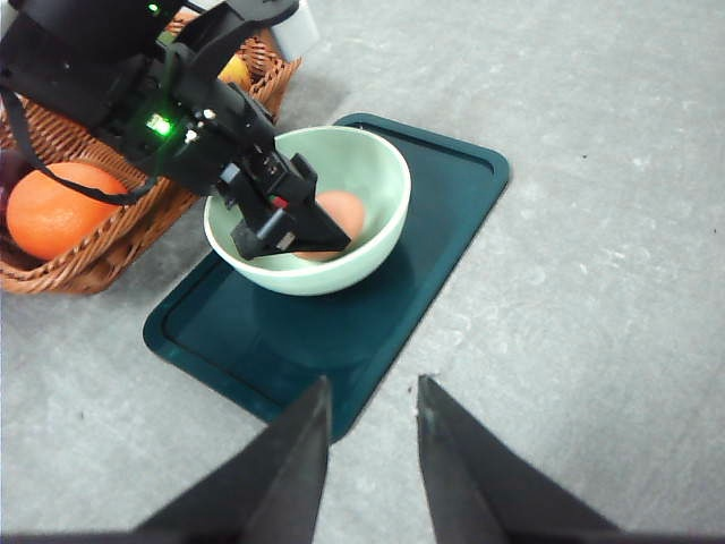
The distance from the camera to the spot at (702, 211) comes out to 36.3 cm.
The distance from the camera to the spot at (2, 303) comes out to 38.6 cm.
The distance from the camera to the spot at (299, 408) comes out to 10.5 cm.
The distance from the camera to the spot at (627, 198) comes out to 37.8 cm.
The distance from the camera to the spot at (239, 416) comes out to 31.2 cm.
